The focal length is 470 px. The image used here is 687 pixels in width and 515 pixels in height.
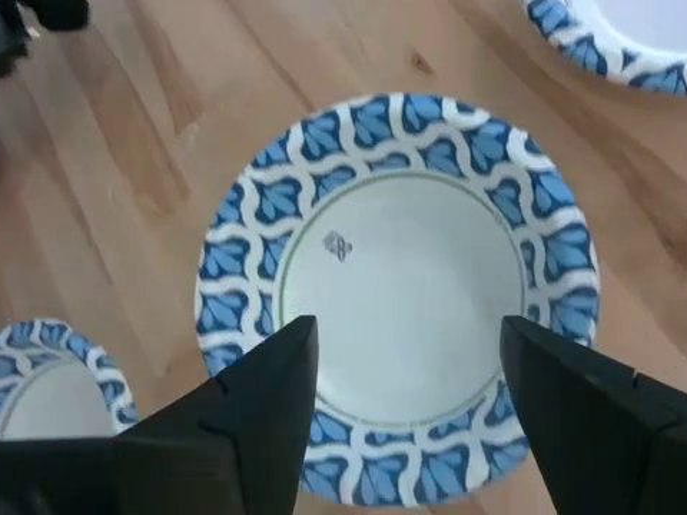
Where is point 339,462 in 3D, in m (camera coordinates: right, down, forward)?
(-0.001, 0.088, 0.201)

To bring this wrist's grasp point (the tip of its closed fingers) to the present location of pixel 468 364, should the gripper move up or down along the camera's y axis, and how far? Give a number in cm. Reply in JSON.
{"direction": "down", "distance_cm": 3.3}

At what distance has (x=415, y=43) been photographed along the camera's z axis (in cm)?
28.3

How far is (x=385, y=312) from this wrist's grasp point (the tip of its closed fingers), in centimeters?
14.1

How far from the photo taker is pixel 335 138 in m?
0.23

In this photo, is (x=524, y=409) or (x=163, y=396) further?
(x=163, y=396)

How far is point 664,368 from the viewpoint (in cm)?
20.4

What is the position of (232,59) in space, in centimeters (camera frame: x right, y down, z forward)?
(-7.8, -14.0, 33.6)

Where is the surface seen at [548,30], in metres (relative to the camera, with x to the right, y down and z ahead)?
(0.096, -0.106, 0.210)

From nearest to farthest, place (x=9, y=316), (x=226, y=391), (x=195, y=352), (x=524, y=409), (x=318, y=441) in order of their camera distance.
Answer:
(x=226, y=391), (x=524, y=409), (x=318, y=441), (x=195, y=352), (x=9, y=316)

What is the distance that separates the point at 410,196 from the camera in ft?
0.81

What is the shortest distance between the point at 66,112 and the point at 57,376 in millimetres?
212

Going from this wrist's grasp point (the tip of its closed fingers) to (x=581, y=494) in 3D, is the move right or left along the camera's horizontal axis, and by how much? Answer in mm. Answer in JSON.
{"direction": "right", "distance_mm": 20}

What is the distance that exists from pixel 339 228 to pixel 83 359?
17.3cm

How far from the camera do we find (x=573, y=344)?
3.37 inches

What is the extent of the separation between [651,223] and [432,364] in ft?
0.42

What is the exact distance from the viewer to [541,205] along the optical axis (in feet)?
0.62

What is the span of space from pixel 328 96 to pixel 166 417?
0.27 metres

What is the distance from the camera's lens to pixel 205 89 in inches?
13.43

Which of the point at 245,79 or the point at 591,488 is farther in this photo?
the point at 245,79

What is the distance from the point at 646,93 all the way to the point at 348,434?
22.6 cm

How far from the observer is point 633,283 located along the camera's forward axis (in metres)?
0.21

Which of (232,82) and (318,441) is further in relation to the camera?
(232,82)

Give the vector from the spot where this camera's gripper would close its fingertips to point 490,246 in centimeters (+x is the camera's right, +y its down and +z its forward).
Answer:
(5.5, -2.4, 12.0)

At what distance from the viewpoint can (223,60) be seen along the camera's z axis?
0.34 m

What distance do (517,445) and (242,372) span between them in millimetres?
133

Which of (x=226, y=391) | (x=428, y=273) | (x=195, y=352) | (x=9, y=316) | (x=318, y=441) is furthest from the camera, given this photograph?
(x=9, y=316)
